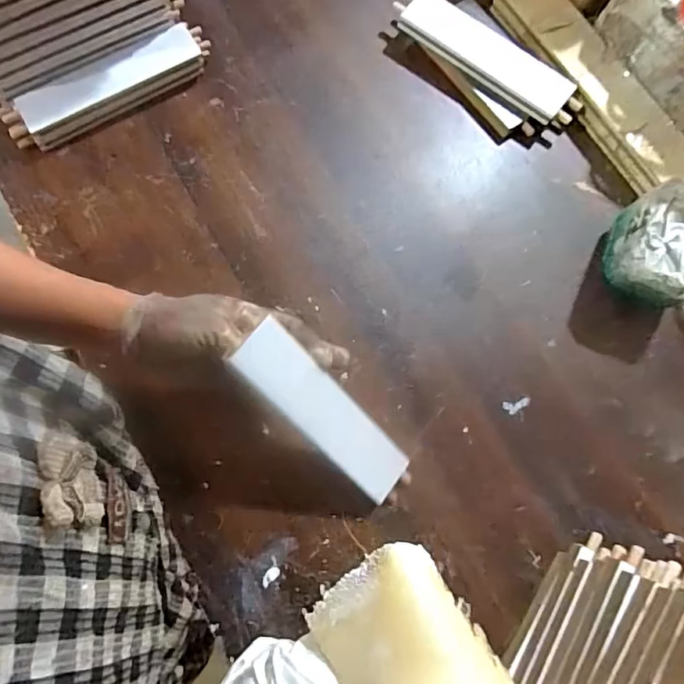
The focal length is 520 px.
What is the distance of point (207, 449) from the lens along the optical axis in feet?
1.52

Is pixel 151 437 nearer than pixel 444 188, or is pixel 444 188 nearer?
pixel 151 437

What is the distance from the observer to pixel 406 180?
0.55 metres

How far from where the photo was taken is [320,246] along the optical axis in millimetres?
520

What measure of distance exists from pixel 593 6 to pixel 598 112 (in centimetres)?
12.9

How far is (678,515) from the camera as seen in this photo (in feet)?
1.65

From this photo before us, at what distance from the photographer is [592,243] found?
544mm

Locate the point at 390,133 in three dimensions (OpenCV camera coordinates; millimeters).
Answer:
(47, -222, 559)

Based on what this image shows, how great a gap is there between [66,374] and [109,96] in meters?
0.39

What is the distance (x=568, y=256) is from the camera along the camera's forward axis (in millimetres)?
538

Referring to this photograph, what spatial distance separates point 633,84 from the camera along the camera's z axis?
56.6 cm

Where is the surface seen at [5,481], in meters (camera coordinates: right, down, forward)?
(-0.148, 0.061, 0.213)

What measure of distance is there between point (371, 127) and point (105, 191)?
288mm

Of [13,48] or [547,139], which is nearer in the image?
[13,48]

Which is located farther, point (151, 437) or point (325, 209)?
point (325, 209)

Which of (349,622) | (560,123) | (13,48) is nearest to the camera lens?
(349,622)

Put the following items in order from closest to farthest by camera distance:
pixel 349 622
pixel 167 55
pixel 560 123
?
pixel 349 622, pixel 167 55, pixel 560 123

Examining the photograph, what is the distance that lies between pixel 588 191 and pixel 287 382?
387 mm

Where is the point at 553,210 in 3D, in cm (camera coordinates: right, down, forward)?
(20.8, -13.3, 55.3)

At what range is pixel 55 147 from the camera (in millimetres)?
503

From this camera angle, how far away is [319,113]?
0.56m

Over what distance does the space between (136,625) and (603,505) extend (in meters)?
0.41

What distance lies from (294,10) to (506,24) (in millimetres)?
236
